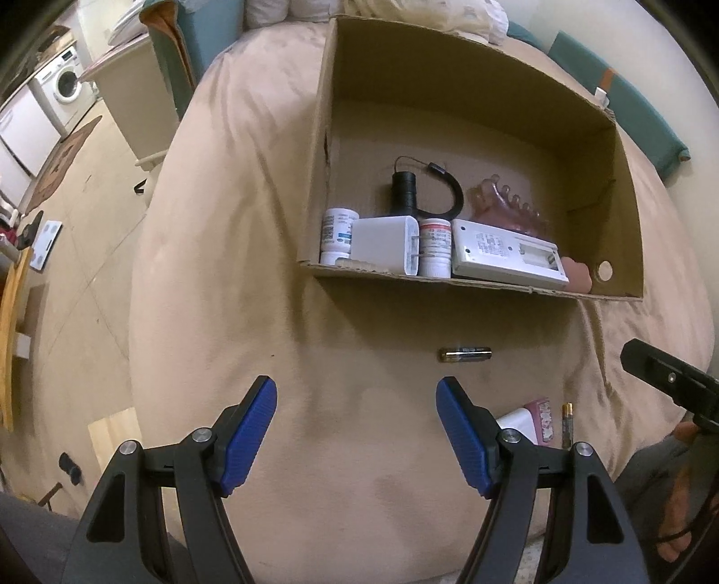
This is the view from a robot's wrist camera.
<question>So how far away from us is the surface at x=365, y=313 in this picture?</question>
<answer>about 20.0 cm</answer>
<question>Depth check: which is nearer the camera, the surface at x=366, y=259 or the surface at x=526, y=145?</question>
<answer>the surface at x=366, y=259</answer>
<question>Tell which is farther away: the surface at x=229, y=271 or the surface at x=446, y=452.</question>
<answer>the surface at x=229, y=271</answer>
<question>The surface at x=526, y=145 and the surface at x=212, y=276: distance?</question>
<answer>about 34.4 cm</answer>
<question>I want to know how far the surface at x=446, y=452 is from the surface at x=365, y=313.</question>
<answer>about 12.0 cm</answer>
